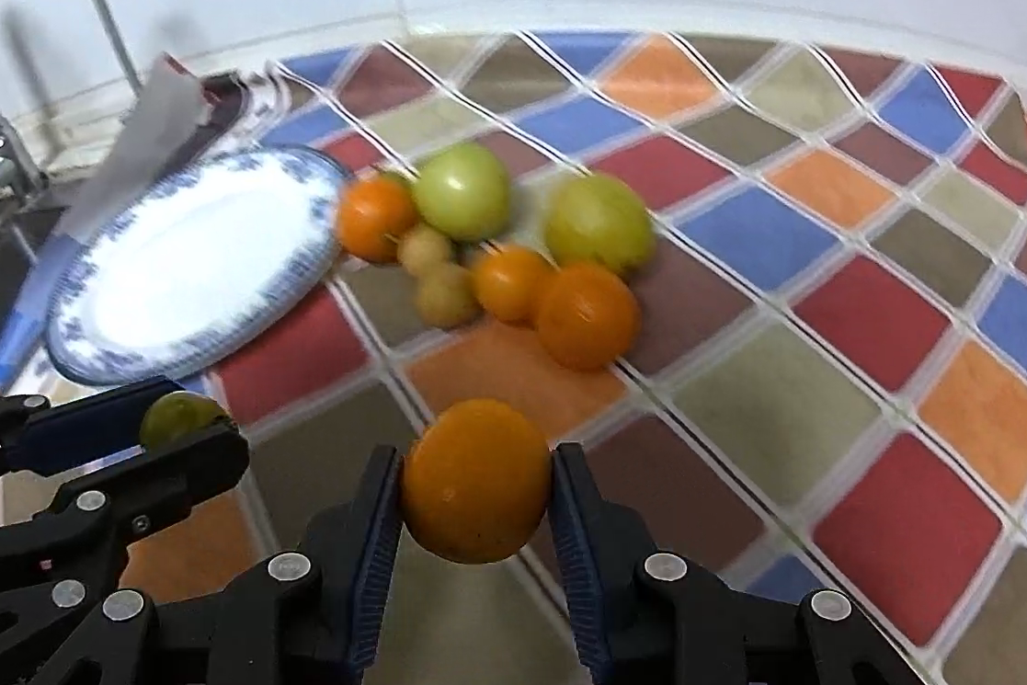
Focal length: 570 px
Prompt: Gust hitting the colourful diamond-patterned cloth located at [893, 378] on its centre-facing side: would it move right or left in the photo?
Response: right

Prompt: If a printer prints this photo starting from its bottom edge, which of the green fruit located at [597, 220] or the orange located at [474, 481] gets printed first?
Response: the orange

